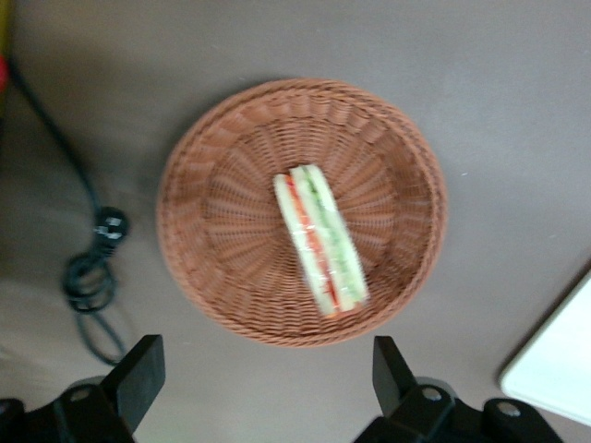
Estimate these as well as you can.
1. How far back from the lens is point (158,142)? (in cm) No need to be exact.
38 cm
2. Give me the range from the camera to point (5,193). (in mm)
391 mm
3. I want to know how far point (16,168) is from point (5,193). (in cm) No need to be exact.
3 cm
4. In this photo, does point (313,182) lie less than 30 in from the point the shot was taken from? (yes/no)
Yes
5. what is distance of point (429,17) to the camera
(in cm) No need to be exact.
35 cm
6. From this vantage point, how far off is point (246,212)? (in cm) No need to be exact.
40 cm
